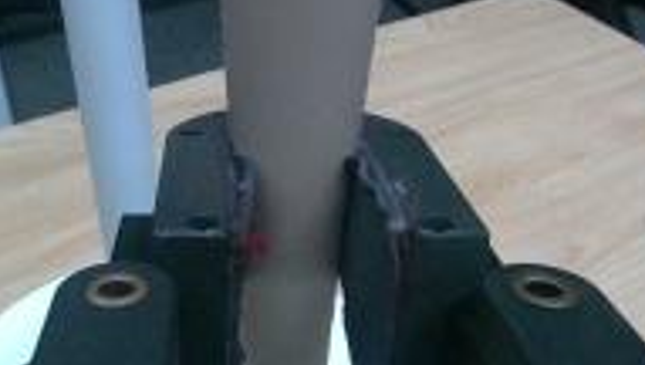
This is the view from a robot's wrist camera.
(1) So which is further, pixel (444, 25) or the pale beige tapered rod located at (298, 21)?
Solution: pixel (444, 25)
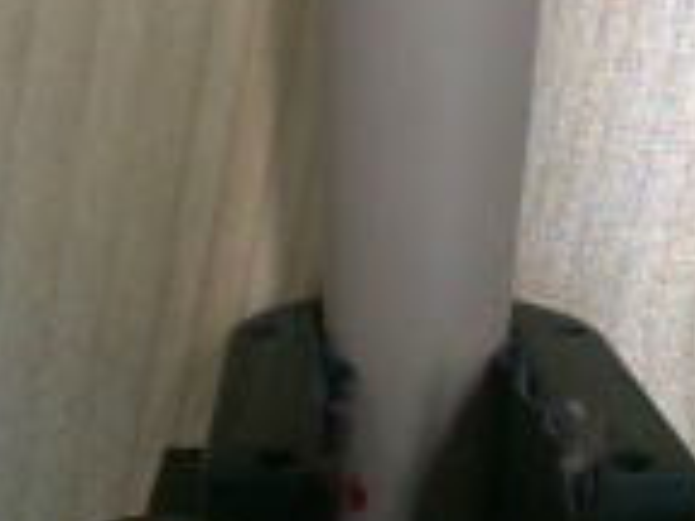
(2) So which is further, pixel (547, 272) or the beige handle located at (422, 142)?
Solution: pixel (547, 272)
